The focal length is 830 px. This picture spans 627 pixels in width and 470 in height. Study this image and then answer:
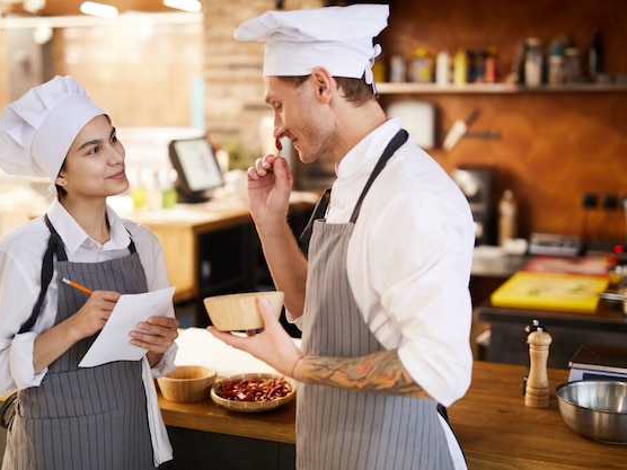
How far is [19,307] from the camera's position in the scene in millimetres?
1948

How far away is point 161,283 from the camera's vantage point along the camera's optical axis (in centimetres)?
228

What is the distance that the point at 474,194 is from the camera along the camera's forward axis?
5935 millimetres

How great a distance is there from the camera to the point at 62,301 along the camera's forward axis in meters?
2.03

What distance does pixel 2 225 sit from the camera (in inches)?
196

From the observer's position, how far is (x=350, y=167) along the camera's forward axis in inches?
67.4

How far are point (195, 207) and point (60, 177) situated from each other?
3199 mm

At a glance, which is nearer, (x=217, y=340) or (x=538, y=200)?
(x=217, y=340)

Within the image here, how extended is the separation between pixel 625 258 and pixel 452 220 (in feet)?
13.6

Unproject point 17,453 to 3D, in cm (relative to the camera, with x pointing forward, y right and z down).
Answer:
(205, -73, 54)

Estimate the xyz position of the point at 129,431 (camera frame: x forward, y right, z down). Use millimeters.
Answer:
(2095, -465, 495)

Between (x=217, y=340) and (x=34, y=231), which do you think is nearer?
(x=34, y=231)

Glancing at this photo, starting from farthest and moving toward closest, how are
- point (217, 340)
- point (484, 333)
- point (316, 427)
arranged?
1. point (484, 333)
2. point (217, 340)
3. point (316, 427)

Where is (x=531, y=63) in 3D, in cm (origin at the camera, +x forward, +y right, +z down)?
(565, 148, -116)

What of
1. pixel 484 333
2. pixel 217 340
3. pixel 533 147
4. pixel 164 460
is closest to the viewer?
pixel 164 460

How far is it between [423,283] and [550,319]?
253 centimetres

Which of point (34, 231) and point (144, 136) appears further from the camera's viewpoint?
point (144, 136)

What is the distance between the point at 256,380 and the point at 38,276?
0.70 meters

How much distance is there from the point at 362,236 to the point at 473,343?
123 inches

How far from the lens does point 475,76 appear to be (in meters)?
5.89

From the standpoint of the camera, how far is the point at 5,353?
195cm

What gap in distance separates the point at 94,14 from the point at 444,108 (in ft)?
10.8

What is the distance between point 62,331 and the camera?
6.34 feet
